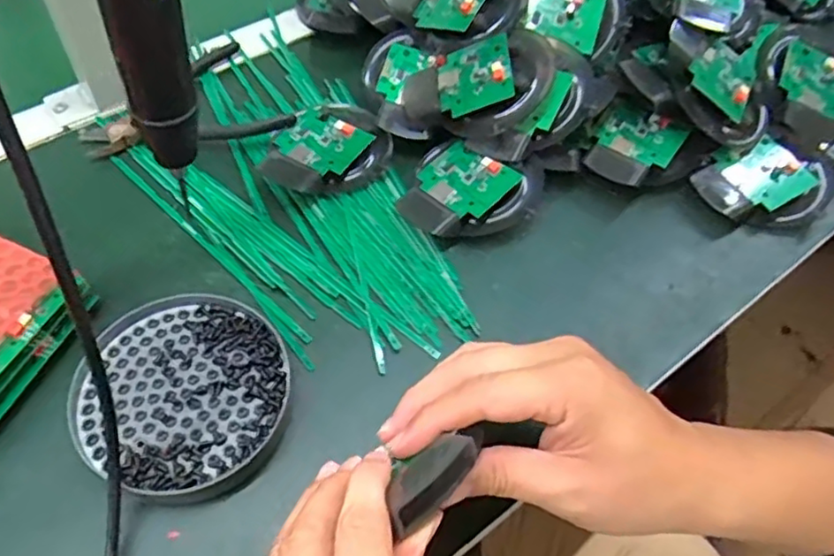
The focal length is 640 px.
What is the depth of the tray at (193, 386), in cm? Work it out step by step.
Edge pixels: (67, 396), (290, 396)
True span ≈ 12.4 cm
Span in pixels = 290 − 67 = 223 px
Distance = focal length × true span / span in pixels = 640 × 12.4 / 223 = 35.6 cm
